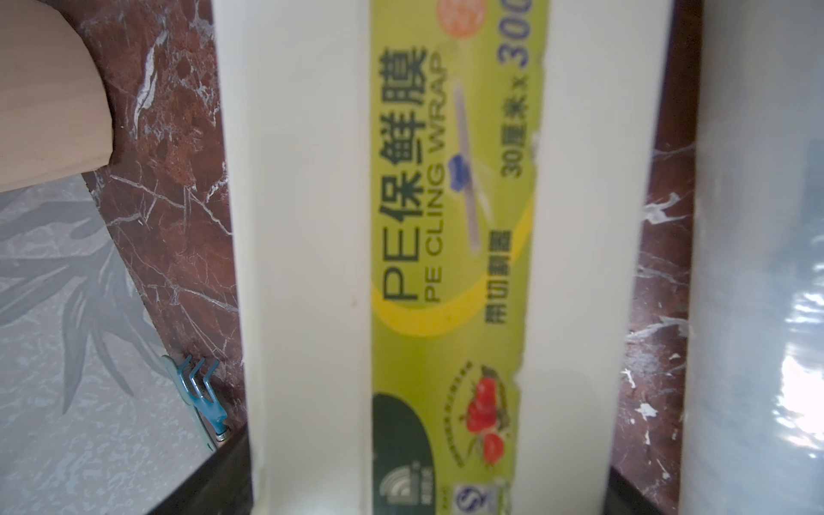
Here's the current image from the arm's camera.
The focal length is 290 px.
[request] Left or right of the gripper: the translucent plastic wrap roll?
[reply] Right.
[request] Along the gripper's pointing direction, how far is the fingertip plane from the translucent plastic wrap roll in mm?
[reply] 50 millimeters.
